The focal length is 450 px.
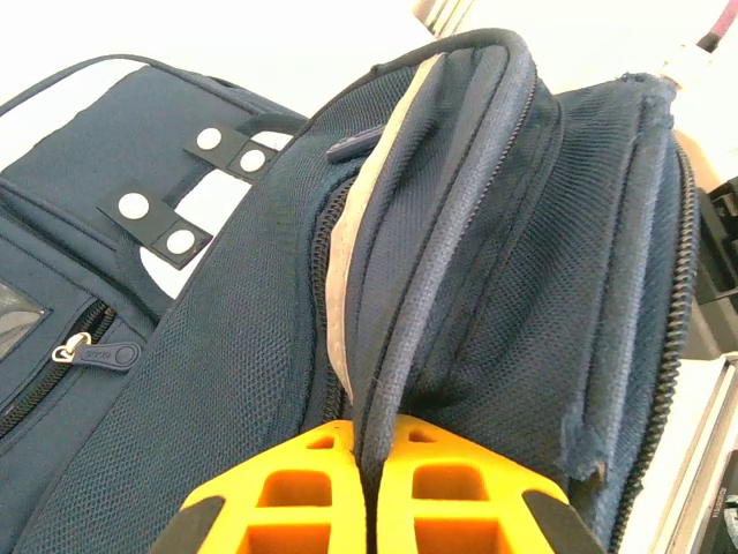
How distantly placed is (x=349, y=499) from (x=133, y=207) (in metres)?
0.249

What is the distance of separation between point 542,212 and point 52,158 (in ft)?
0.895

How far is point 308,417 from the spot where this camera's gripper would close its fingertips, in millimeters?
18

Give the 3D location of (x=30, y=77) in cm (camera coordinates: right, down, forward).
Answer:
(-28.1, -16.5, 37.5)

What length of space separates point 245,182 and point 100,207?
3.64 inches

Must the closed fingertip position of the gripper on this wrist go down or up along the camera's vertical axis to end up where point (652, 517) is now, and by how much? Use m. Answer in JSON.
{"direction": "down", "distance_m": 0.191}

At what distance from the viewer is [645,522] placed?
406mm

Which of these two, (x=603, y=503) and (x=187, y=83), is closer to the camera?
(x=603, y=503)

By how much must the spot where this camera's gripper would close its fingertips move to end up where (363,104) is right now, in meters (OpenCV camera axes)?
(-0.001, -0.081, 0.030)

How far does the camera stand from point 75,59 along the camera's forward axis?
40.6 cm

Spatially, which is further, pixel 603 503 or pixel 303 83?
pixel 303 83

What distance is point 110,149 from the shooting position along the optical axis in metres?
0.271

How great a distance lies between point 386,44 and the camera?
0.667 meters

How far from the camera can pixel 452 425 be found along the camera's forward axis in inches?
3.27

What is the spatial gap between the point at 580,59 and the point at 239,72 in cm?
51.1

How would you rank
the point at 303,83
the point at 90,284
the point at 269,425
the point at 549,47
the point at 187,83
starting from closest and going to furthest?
the point at 269,425 → the point at 90,284 → the point at 187,83 → the point at 303,83 → the point at 549,47

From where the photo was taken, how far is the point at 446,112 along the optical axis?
0.087 m

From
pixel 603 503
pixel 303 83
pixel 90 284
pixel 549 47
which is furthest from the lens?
pixel 549 47

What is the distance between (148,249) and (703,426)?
0.606 metres

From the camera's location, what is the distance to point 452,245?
0.229ft

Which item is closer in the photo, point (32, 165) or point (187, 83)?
point (32, 165)

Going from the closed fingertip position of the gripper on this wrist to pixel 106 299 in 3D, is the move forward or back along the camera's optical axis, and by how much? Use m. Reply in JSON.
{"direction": "forward", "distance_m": 0.137}

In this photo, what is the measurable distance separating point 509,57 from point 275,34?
567 mm

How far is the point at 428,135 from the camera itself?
0.088m

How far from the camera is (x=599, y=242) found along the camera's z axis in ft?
0.255

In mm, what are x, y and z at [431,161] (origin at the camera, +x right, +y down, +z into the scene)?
(13, -21, 84)

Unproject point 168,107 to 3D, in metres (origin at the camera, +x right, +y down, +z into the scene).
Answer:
(-0.135, -0.114, 0.308)
